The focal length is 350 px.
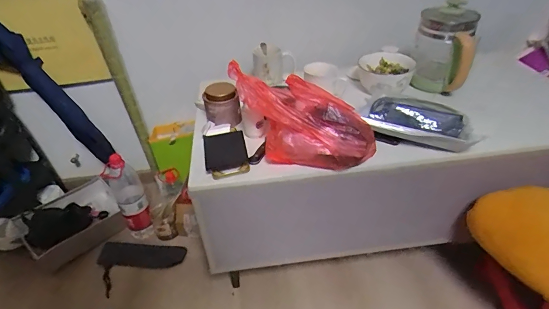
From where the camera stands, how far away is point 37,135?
1159mm

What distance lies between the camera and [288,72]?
1.007 m

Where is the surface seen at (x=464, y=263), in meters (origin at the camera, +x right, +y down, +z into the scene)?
(0.453, 0.260, 0.838)

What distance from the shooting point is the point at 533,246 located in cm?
72.2

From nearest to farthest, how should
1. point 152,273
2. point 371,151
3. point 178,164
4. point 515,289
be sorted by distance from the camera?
point 371,151 < point 515,289 < point 152,273 < point 178,164

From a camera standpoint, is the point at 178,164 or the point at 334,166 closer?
the point at 334,166

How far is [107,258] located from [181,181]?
323 mm

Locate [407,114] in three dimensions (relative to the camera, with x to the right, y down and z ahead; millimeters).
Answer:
(265, -79, 704)

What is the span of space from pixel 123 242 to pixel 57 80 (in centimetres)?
51.9

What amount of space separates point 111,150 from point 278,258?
2.285 feet

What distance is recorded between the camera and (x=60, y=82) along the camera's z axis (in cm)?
101.3

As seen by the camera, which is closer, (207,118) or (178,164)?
(207,118)

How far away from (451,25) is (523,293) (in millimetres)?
599

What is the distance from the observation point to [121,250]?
43.35 inches

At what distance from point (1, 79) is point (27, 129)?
19.3 cm

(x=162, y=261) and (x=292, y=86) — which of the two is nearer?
(x=292, y=86)

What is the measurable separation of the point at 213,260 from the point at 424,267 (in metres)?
0.534

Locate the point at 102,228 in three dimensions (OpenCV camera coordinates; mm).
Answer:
(-551, 237, 1127)

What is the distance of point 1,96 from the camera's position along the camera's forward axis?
41.69 inches

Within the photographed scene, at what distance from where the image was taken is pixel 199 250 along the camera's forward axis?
42.70 inches

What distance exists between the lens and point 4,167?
106.0cm

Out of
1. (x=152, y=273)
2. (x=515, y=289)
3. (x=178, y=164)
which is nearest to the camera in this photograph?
(x=515, y=289)

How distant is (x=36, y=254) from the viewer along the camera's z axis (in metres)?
1.060
